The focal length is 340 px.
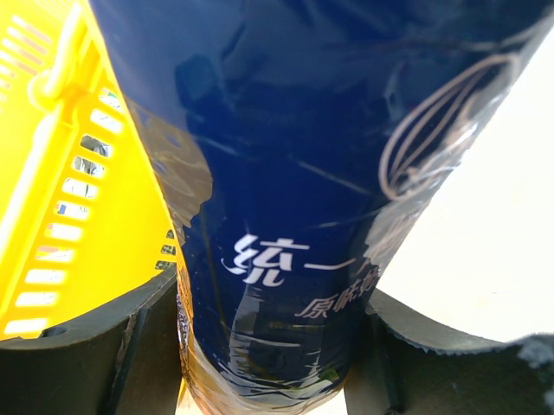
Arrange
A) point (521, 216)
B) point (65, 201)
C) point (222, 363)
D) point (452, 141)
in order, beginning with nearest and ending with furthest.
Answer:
point (452, 141)
point (222, 363)
point (65, 201)
point (521, 216)

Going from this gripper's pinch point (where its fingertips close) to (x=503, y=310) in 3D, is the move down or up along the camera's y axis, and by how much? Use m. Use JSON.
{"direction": "down", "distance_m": 0.051}

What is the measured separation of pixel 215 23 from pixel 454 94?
0.115 feet

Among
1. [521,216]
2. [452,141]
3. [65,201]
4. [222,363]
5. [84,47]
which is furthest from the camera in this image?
[521,216]

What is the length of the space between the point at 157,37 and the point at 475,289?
0.949ft

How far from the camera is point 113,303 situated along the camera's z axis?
0.304 ft

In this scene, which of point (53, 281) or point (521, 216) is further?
point (521, 216)

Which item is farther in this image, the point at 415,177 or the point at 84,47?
the point at 84,47

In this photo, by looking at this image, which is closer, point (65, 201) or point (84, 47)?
point (84, 47)

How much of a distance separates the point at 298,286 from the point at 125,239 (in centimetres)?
23.7

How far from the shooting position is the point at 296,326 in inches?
3.04

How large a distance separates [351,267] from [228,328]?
0.104 ft

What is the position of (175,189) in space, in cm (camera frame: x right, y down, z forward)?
(-1.9, -0.4, 6.1)

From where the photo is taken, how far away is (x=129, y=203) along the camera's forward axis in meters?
0.26

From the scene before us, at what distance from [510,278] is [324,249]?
0.26 meters

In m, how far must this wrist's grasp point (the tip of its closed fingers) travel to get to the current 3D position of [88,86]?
0.16

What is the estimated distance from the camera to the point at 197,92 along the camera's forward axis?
48 millimetres

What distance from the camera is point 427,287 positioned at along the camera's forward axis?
0.28 m

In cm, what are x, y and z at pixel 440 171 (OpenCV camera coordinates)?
(2.9, -0.7, 6.1)

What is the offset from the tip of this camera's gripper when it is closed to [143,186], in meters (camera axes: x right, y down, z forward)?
(-0.103, -0.044, 0.121)

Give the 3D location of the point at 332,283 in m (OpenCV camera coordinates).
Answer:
(0.010, 0.015, 0.069)

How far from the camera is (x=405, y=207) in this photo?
0.210 ft

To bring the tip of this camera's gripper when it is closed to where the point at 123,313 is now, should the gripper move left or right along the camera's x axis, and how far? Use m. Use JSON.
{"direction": "left", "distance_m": 0.033}

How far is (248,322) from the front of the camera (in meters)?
0.07

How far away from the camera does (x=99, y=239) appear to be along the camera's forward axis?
0.25 m

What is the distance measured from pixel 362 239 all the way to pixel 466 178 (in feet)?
0.88

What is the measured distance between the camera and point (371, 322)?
9.0 cm
